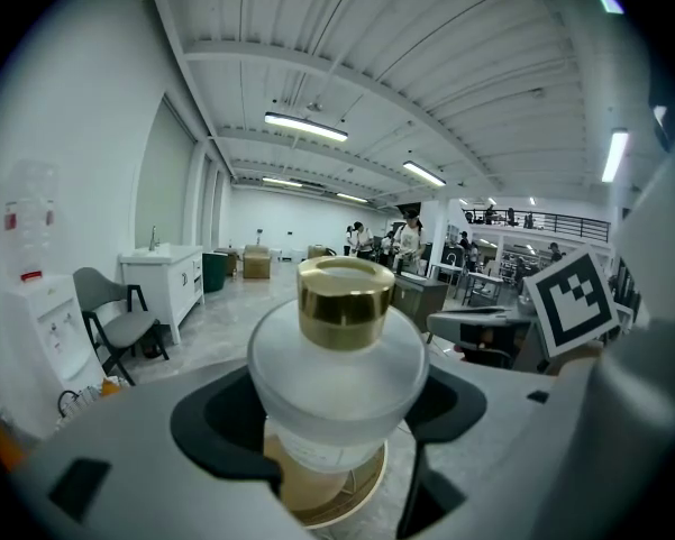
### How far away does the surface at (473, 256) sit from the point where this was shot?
About 458 centimeters.

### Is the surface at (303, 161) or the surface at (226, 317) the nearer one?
The surface at (226, 317).

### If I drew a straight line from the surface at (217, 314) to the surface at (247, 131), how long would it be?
About 310 centimeters.

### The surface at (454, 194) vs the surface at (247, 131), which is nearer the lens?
The surface at (247, 131).

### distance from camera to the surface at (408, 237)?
About 235 centimeters.

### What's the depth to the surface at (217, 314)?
About 178 centimeters.

